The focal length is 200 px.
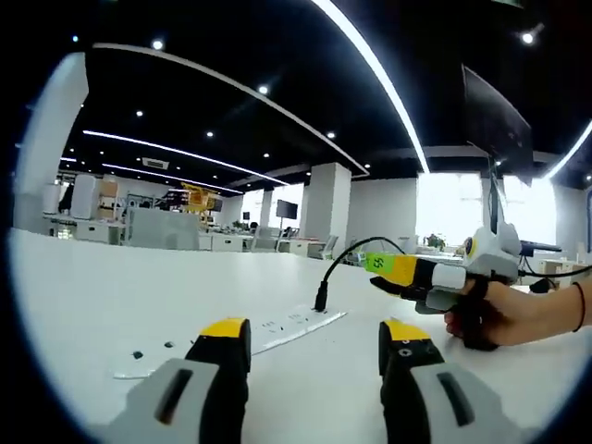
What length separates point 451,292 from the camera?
145 mm

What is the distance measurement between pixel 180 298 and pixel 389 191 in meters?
5.30

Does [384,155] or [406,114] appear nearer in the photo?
[406,114]

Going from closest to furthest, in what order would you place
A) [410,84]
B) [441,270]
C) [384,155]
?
[441,270]
[410,84]
[384,155]

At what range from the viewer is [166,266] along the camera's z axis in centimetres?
35.7

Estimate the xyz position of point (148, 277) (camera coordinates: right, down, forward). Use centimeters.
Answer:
(-30.2, 9.2, 25.8)

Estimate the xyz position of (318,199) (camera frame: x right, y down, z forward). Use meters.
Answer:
(0.171, -0.641, 4.393)

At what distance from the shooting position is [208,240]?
193.0cm

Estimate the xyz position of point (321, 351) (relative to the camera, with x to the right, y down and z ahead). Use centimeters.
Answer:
(1.0, 12.1, 16.4)

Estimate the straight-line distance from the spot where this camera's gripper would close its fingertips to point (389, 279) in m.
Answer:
0.09

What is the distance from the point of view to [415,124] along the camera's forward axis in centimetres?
261.1

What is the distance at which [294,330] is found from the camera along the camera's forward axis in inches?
7.90

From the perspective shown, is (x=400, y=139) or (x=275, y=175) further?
(x=275, y=175)

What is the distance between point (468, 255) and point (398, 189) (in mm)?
5117

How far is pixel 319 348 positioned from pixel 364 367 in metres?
0.05

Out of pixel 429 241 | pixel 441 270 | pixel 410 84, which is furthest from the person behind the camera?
pixel 429 241

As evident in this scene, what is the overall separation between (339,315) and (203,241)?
202.7 cm

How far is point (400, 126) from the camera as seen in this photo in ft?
9.18

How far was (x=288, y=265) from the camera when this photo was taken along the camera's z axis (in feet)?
2.20

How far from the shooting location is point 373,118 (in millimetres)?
2801

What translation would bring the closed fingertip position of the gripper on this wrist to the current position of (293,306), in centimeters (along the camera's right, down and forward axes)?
(-2.4, 7.0, 15.5)

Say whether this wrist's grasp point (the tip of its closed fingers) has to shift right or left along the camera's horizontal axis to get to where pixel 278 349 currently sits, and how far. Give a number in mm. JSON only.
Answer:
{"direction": "left", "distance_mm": 28}

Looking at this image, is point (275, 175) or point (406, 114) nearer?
point (406, 114)

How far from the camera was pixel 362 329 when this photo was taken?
0.702 feet

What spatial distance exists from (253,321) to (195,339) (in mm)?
81

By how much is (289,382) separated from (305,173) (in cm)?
574.5

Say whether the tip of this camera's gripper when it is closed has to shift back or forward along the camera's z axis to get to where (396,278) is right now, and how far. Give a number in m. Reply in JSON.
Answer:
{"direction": "forward", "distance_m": 0.045}
